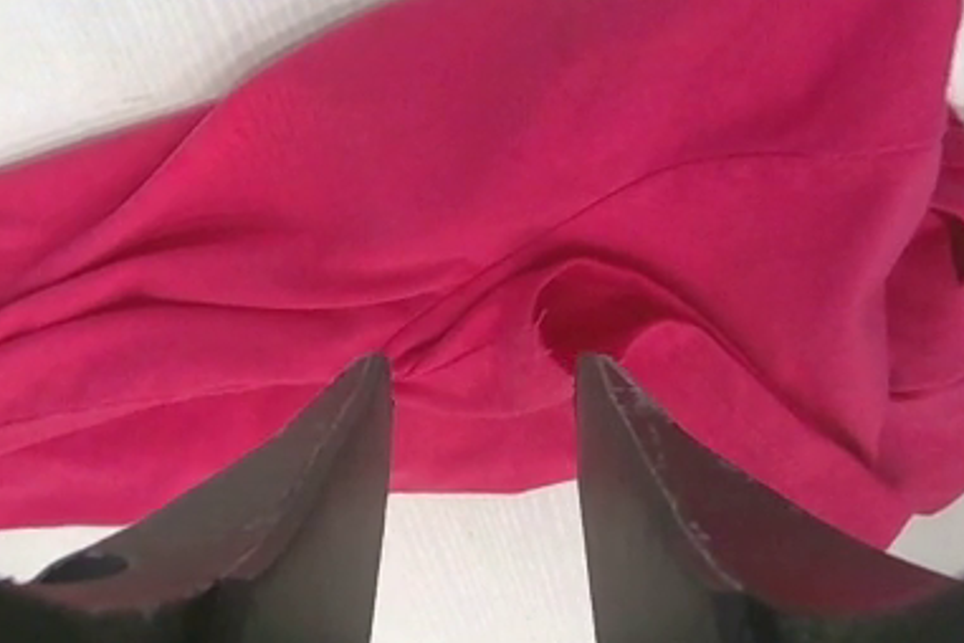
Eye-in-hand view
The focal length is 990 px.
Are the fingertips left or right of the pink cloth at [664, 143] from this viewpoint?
left
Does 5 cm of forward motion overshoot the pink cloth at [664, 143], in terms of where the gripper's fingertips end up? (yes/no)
no
